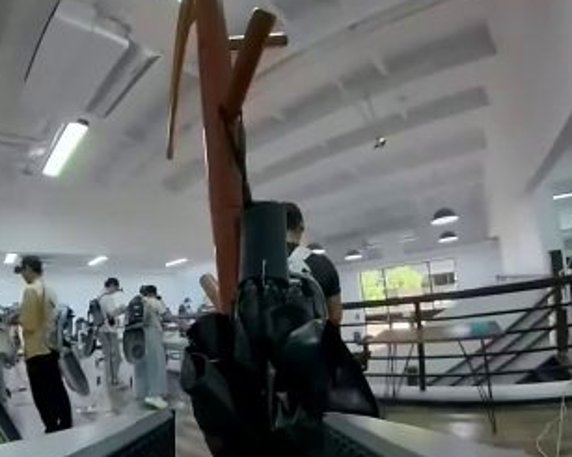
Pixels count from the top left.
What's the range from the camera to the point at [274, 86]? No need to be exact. It's about 113 in away.
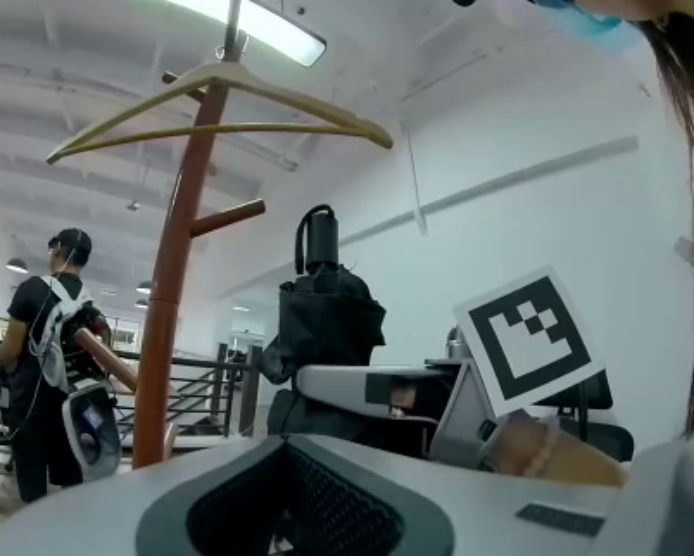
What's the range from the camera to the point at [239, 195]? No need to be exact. It's about 137 in away.
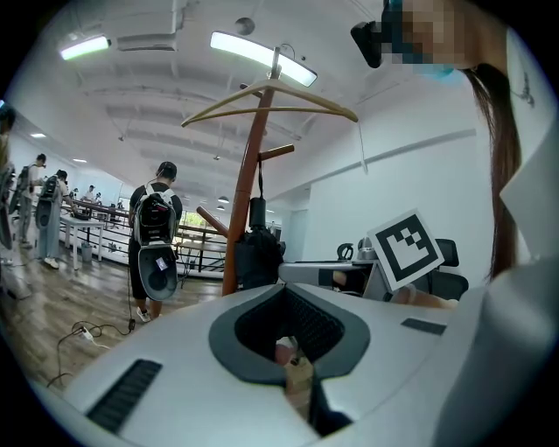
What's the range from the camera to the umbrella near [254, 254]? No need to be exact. It's about 8 in away.
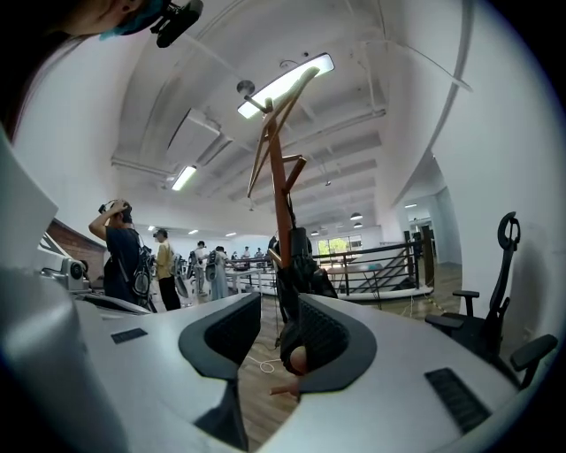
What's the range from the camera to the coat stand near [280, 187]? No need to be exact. It's about 12 in away.
